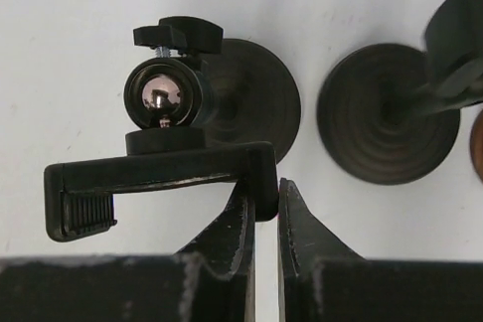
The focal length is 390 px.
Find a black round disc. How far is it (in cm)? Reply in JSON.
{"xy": [381, 151], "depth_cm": 29.4}
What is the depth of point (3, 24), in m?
0.318
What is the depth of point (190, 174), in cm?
12.2
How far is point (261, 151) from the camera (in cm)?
12.4
